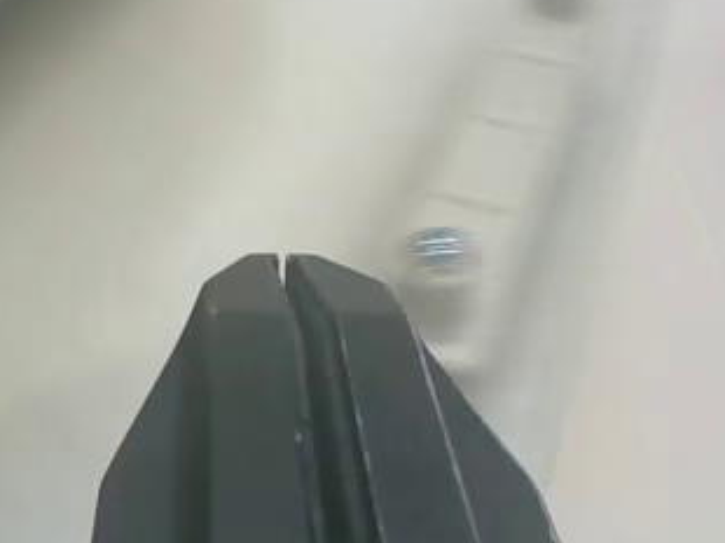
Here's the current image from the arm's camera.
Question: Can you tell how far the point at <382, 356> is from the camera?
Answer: It's roughly 7.3cm from the lens.

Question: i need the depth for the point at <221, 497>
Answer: Maybe 6.1cm.

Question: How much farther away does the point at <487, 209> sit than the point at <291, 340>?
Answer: My estimate is 10.3cm.

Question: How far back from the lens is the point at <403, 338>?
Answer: It's about 7.6cm away.

